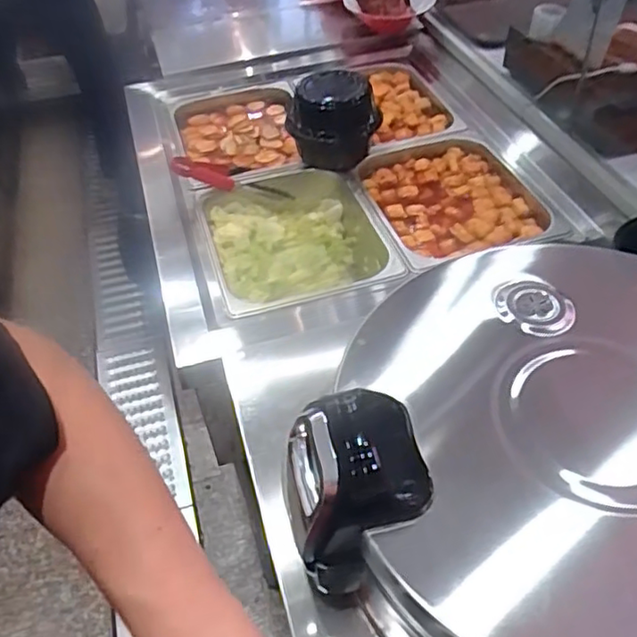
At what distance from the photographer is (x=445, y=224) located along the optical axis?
3.367 ft

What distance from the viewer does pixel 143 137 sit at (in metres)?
1.374

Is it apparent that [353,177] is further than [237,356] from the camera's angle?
Yes

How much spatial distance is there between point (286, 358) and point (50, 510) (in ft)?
1.736

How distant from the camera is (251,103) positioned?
4.370 feet

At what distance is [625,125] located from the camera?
1219 millimetres

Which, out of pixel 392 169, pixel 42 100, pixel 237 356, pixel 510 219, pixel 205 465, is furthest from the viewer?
pixel 42 100

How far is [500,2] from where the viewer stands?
141.9 centimetres

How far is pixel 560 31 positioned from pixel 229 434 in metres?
0.933

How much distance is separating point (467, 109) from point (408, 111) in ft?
1.289

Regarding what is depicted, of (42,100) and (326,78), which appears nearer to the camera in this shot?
(326,78)

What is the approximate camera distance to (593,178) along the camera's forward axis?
1.062 metres

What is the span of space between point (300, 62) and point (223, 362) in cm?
86.6

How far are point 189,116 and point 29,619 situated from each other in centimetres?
110.0

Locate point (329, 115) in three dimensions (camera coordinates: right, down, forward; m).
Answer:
(0.019, -0.346, 1.088)

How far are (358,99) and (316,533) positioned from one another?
77.5cm

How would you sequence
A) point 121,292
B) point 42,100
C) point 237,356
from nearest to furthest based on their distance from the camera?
point 237,356
point 121,292
point 42,100

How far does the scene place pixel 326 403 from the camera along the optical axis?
535 millimetres

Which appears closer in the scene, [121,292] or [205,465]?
[205,465]

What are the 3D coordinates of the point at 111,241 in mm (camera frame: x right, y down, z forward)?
(-672, -250, 2067)

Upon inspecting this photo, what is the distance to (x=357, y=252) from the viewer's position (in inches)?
42.03

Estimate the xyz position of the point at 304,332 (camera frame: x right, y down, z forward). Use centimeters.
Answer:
(-1.8, 1.8, 82.1)

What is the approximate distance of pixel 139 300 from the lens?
6.400ft
